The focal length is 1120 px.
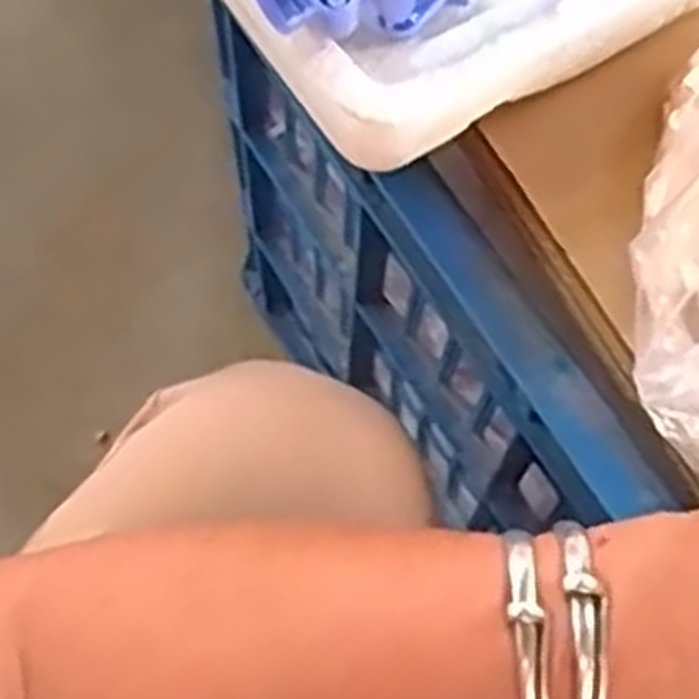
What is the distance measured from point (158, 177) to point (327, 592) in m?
0.615

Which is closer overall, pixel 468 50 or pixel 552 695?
pixel 552 695

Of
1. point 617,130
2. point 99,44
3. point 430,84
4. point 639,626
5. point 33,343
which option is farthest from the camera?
point 99,44

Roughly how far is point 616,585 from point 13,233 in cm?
67.6

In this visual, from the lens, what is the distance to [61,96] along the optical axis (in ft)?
2.968

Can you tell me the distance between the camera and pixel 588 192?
38.5cm

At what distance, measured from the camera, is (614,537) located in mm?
297

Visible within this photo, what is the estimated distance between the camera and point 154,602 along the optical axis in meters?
0.296

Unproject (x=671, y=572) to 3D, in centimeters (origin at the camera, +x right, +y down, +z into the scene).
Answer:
(8.1, 5.6, 28.6)

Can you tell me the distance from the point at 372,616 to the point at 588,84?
21.1 centimetres

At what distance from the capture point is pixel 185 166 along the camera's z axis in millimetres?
855

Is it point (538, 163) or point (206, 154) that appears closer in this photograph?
point (538, 163)

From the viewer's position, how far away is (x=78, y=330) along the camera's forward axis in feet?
2.747

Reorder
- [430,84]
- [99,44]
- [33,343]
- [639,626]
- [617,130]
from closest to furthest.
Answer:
[639,626] → [430,84] → [617,130] → [33,343] → [99,44]

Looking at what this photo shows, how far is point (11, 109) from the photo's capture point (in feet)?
2.961

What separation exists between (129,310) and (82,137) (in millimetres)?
157

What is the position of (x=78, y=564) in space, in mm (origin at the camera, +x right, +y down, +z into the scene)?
(-74, 59, 306)

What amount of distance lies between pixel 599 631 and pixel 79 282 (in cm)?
63.4

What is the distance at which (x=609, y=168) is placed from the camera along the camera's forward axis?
0.390 meters

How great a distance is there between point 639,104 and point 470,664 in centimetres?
21.5

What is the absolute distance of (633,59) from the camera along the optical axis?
0.399 metres

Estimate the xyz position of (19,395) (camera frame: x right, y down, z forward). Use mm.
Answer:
(-245, 34, 827)

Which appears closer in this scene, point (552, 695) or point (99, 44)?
point (552, 695)
